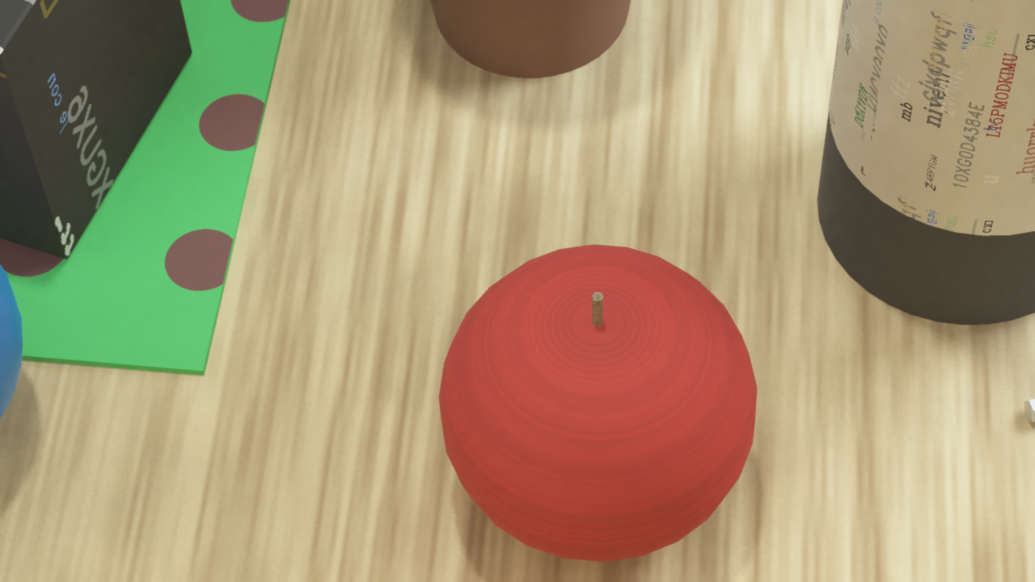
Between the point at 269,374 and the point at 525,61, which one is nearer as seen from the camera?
the point at 269,374

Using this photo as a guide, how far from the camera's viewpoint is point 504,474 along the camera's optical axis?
0.522m

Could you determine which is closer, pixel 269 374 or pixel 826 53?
pixel 269 374

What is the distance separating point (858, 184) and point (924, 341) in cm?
4.8

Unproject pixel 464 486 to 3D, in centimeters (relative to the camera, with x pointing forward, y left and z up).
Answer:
(54.1, 1.2, -4.6)

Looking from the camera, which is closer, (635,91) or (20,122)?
(20,122)

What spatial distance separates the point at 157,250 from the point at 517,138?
10.3cm

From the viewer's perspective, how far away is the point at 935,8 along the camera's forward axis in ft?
1.669

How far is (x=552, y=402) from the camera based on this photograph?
20.23 inches

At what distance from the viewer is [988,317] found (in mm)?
596

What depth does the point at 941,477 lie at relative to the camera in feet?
1.883

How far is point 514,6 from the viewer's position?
619 millimetres

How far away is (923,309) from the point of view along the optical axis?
1.961ft

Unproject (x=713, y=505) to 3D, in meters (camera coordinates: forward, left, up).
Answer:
(0.535, -0.046, -0.050)

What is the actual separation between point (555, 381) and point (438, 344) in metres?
0.091

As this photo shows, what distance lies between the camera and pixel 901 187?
56.4 centimetres

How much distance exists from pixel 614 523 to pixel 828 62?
186mm

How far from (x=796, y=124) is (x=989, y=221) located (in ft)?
0.297

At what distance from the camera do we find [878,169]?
56.6 centimetres

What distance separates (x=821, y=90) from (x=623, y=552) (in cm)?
17.2

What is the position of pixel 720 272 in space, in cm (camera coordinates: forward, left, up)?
(61.1, -5.4, 0.5)
